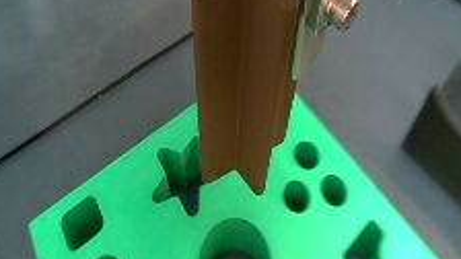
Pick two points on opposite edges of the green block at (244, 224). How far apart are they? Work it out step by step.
True span ≈ 28.4 cm
Opposite edges: (31, 224), (404, 224)
Apparent span = 404 − 31 = 373 px
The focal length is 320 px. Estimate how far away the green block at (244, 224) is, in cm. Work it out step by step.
Distance = focal length × true span ÷ apparent span = 320 × 28.4 ÷ 373 = 24.4 cm
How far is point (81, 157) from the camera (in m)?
0.326
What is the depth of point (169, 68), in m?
0.392
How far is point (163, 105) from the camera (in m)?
0.363
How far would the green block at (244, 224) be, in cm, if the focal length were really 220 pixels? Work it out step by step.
Distance = focal length × true span ÷ apparent span = 220 × 28.4 ÷ 373 = 16.8 cm
